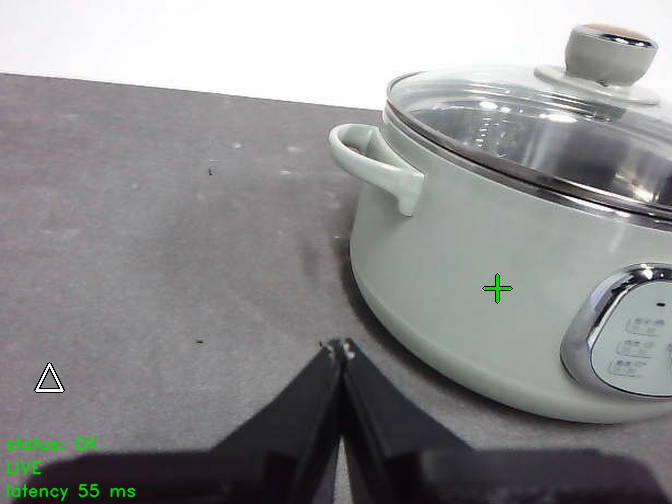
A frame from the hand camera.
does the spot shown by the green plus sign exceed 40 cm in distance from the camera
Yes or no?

no

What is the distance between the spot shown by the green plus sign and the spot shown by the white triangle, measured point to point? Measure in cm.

23.2 cm

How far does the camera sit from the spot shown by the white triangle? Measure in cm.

26.1 cm

